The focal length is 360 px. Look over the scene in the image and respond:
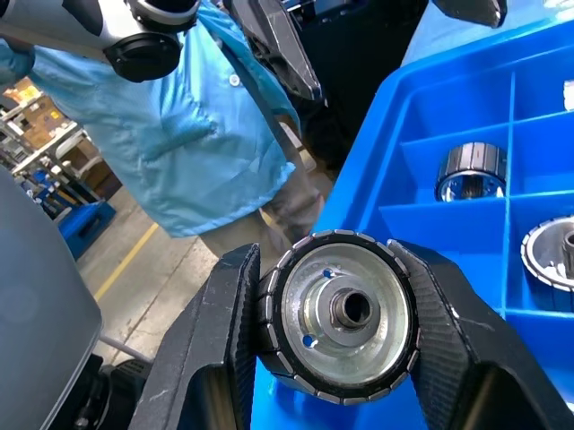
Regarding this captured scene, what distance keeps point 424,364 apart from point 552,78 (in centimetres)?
18.2

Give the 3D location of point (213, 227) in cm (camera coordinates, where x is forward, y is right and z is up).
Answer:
(81.1, -15.4, -2.6)

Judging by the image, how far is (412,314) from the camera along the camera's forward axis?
7.8 centimetres

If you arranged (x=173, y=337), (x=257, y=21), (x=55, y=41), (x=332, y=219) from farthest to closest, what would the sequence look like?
(x=55, y=41)
(x=332, y=219)
(x=257, y=21)
(x=173, y=337)

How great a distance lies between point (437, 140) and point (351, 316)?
14.3 cm

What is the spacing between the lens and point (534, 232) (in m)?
0.138

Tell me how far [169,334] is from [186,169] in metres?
0.685

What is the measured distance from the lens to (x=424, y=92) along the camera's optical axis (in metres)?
0.211

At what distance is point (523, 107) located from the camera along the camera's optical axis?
0.634 ft

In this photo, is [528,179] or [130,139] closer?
[528,179]

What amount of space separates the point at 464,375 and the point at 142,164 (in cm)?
71.1

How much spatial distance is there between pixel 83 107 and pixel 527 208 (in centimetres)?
66.2

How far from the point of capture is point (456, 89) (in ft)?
0.660

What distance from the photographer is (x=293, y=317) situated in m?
0.078

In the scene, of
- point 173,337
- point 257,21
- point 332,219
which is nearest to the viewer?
point 173,337

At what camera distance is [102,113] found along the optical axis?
2.004 feet

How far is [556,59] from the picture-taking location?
173mm

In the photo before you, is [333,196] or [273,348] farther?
[333,196]

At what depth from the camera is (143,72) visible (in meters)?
0.308

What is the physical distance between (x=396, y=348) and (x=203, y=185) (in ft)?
2.299

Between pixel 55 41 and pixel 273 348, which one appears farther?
pixel 55 41

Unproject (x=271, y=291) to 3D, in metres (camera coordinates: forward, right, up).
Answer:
(0.079, -0.002, -0.017)

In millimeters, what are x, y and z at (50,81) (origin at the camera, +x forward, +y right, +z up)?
(561, -368, 219)
